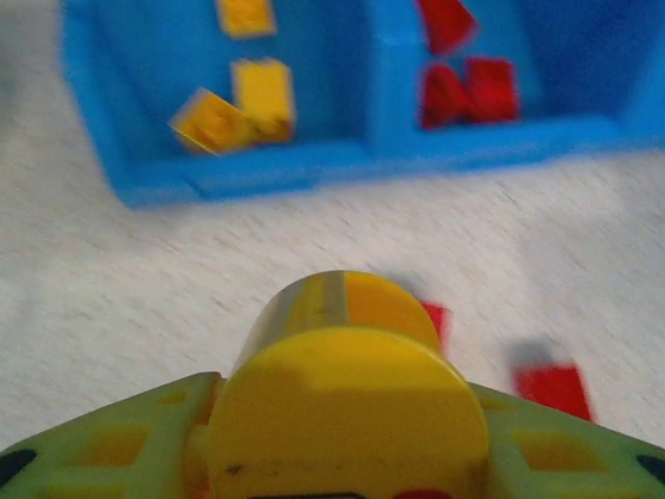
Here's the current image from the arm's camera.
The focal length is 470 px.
Question: Find out if the yellow rounded plastic brick at column 344, row 361 is farther than 10 centimeters from the camera
[1] No
[2] Yes
Answer: 1

Question: The surface at column 480, row 219 and the surface at column 182, row 134: which is further from the camera?
[1] the surface at column 182, row 134
[2] the surface at column 480, row 219
Answer: 2

Question: whats closer to the camera the surface at column 486, row 444 or the surface at column 580, row 22
[1] the surface at column 580, row 22
[2] the surface at column 486, row 444
Answer: 2

Question: how far away is the surface at column 2, row 124 from the yellow rounded plastic brick at column 344, row 361
[1] 61.5 centimeters
[2] 33.4 centimeters
[3] 208.5 centimeters
[4] 113.2 centimeters
Answer: 2

